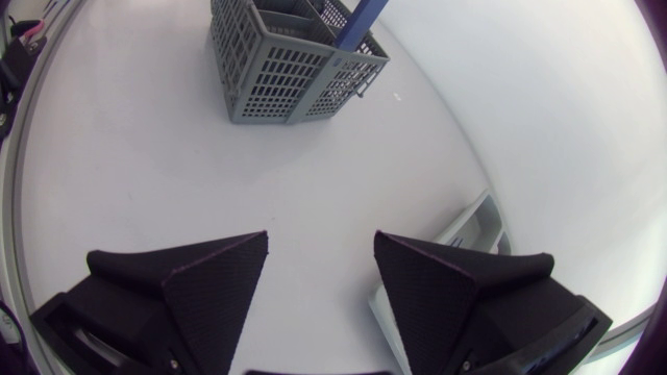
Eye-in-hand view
From the lens, the surface at 257,55 is about 16.1cm away.
The real-world distance between the surface at 320,34 and the surface at 257,55 is approximately 7.4cm.
Measured from the camera, the closer of the surface at 320,34 and the surface at 451,202 is the surface at 320,34.
The depth of the surface at 394,111 is 41.9cm.
The direct distance between the surface at 394,111 and the surface at 305,356 works out to 40.6cm.
Between the surface at 305,356 and the surface at 453,226, the one that lies farther from the camera is the surface at 453,226.
The surface at 300,331 lies at roughly 17.8cm from the camera.
